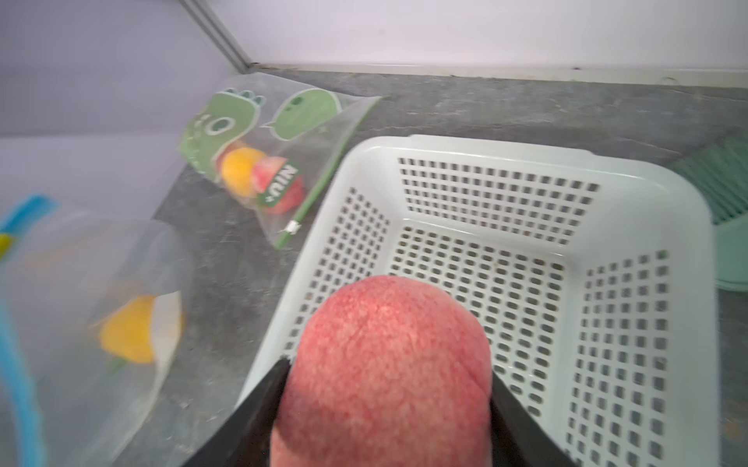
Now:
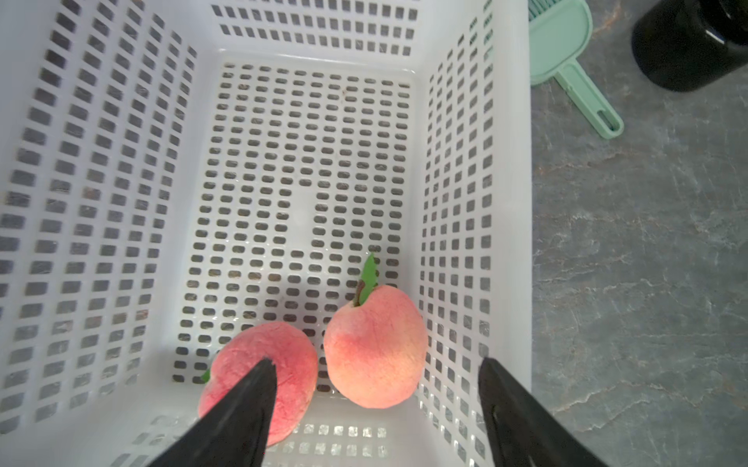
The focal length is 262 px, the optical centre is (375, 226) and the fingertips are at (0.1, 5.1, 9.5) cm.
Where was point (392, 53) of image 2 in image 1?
[547, 240]
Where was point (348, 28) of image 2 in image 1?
[507, 220]
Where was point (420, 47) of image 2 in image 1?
[578, 243]
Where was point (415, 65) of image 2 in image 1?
[570, 252]
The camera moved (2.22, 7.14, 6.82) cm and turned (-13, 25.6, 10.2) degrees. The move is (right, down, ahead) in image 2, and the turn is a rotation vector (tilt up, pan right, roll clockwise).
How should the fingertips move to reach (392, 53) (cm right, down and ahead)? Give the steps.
Match in image 1: (547, 240)
Lens distortion: small, but non-square pixels can throw off triangulation
Estimated depth ≈ 23.1 cm
Right of the camera ≈ 1.5 cm
Down from the camera ≈ -14.2 cm
From the fingertips = (right, down, depth) - fingertips = (1.5, -14.2, 23.1) - (0.1, 5.1, 9.5) = (1.4, -19.3, 13.6) cm
Would the fingertips close on that exact spot? no
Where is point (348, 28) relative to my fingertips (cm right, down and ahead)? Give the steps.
Match in image 1: (507, 220)
Lens distortion: small, but non-square pixels can throw off triangulation
Estimated depth ≈ 21.7 cm
Right of the camera ≈ -2.3 cm
Down from the camera ≈ -15.3 cm
From the fingertips = (right, down, depth) - fingertips = (-2.3, -15.3, 21.7) - (0.1, 5.1, 9.5) = (-2.4, -20.4, 12.2) cm
Would the fingertips close on that exact spot? no
